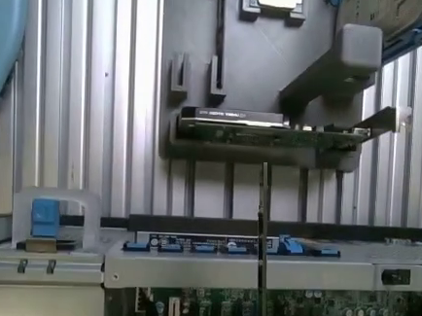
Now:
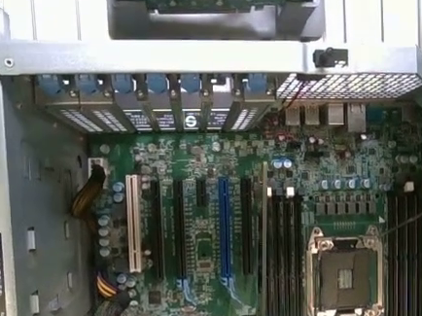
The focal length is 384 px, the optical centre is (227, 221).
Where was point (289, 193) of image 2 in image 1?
out of view
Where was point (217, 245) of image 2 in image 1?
out of view
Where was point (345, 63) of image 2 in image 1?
[408, 281]
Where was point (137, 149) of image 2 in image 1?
hidden
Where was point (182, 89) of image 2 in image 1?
hidden
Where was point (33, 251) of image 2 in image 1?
out of view
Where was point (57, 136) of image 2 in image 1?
hidden
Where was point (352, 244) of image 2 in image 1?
out of view
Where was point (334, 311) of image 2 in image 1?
out of view
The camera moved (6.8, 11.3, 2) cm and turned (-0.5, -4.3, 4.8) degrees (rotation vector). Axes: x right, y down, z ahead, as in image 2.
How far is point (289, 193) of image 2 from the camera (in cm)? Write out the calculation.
Same point in image 1: out of view, so can't triangulate
Depth ≈ 34.4 cm
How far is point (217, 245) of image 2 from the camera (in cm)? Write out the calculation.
Same point in image 1: out of view, so can't triangulate
Depth ≈ 35.7 cm
